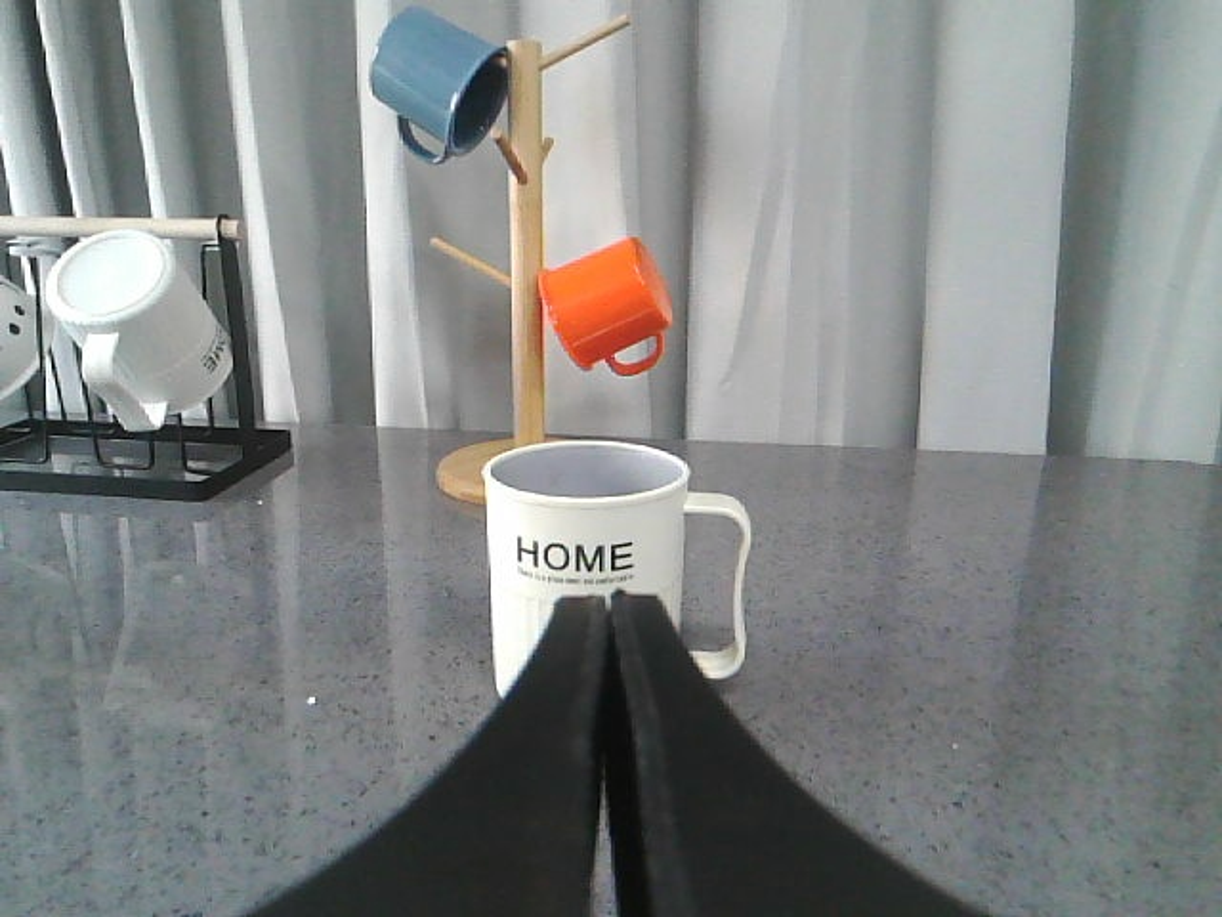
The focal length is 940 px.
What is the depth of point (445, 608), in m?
0.48
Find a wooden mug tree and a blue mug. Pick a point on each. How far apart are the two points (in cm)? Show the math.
Wooden mug tree: pixel (524, 151), depth ≈ 61.4 cm
Blue mug: pixel (434, 71), depth ≈ 59.3 cm
Difference in the image plane ≈ 6.9 cm
Depth difference = 61.4 - 59.3 = 2.1 cm
Total distance = √(difference in the image plane² + depth difference²) = √(6.9² + 2.1²) = 7.2 cm
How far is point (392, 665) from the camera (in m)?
0.42
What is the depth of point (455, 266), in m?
0.80
